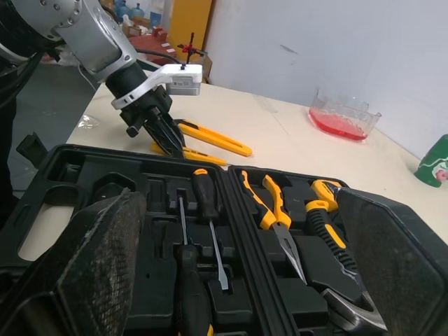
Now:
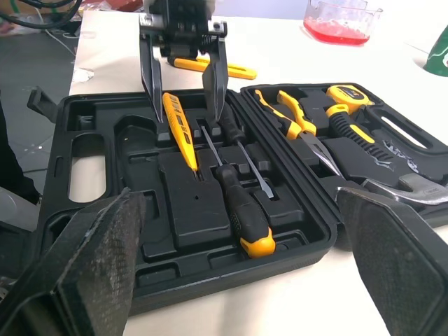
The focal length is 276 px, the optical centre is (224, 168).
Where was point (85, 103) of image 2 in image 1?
[77, 153]
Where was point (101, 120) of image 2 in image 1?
[85, 174]
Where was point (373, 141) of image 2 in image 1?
[344, 246]
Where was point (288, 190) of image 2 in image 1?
[243, 284]
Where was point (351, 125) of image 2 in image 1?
[326, 225]
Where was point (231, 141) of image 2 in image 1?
[204, 219]
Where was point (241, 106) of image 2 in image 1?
[224, 184]
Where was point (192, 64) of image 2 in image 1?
[194, 131]
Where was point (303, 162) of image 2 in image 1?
[266, 256]
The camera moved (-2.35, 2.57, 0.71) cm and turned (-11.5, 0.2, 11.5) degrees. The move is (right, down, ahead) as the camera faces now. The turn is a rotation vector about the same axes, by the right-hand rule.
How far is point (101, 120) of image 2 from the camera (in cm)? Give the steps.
In image 1: (85, 174)
Lens distortion: small
Without the rotation = (85, 174) rotated by (11.5, -0.2, -11.5) degrees = (81, 147)
Shift in y = 147 - 120 = 27 px
Pixels from centre = 147 - 168 = -21 px
Depth = (focal length · move down - pixels from centre · move ahead) / shift = (276 · 2.57 - (-21) · 0.71) / 27 = (709.32 - (-14.91)) / 27 = 724.23 / 27 = 26.8 cm
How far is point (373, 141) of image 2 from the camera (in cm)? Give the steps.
In image 1: (344, 246)
Lens distortion: small
Without the rotation = (344, 246) rotated by (11.5, -0.2, -11.5) degrees = (347, 165)
Shift in x = 347 - 373 = -26 px
Pixels from centre = 347 - 224 = 123 px
Depth = (focal length · move right - pixels from centre · move ahead) / shift = (276 · (-2.35) - 123 · 0.71) / (-26) = (-648.6 - 87.33) / (-26) = -735.93 / (-26) = 28.3 cm
